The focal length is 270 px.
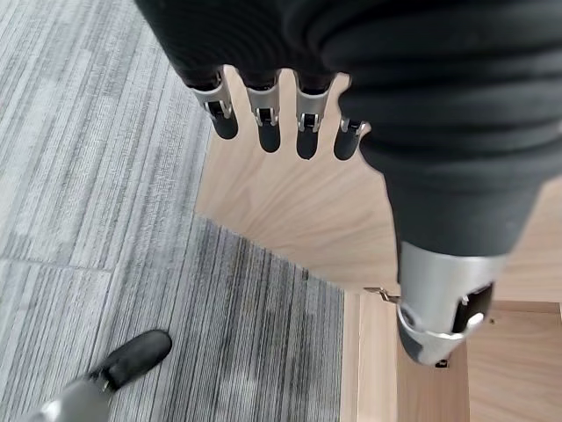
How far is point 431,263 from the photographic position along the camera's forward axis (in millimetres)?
77

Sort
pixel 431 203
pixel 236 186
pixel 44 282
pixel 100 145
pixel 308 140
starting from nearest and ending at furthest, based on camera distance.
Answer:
pixel 431 203, pixel 308 140, pixel 236 186, pixel 44 282, pixel 100 145

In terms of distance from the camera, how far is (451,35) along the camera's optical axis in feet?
0.15

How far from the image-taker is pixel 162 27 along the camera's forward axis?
0.07m

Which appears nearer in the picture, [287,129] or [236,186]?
[287,129]

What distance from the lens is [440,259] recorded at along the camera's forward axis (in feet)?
0.24

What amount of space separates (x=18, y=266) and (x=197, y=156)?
382 mm

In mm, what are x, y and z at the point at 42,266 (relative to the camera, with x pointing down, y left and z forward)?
(74, 434, 493)

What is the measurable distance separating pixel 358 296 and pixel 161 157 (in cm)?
55.5

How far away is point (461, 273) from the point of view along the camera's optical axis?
0.242 ft

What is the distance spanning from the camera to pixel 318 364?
0.66 metres

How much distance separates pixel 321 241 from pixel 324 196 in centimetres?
14.8

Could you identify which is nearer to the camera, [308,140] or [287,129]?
[308,140]

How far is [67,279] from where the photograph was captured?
50.3cm

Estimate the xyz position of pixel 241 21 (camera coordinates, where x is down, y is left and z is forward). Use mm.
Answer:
(-47, 11, 65)

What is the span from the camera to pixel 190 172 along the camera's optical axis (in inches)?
24.76

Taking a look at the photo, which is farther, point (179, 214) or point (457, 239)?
point (179, 214)

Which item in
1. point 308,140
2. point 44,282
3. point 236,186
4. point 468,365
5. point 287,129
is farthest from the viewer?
point 468,365

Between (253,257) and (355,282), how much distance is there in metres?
0.24

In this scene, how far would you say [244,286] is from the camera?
2.049 feet

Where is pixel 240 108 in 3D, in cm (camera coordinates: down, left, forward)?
(-10.4, 4.2, 24.7)

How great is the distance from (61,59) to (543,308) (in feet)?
3.75

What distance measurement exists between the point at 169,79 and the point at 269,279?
0.53 m
